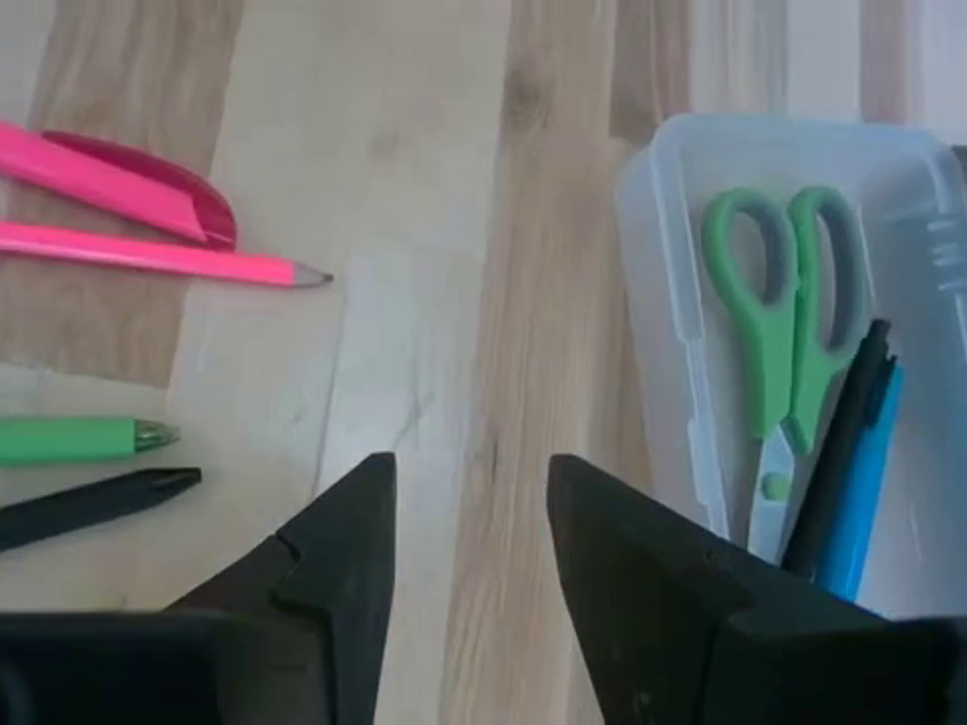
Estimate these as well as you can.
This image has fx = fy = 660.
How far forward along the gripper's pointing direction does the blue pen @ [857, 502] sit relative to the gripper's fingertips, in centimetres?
10.4 centimetres.
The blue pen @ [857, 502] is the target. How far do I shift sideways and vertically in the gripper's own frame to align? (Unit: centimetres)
14.7 centimetres to the right and 7.0 centimetres down.
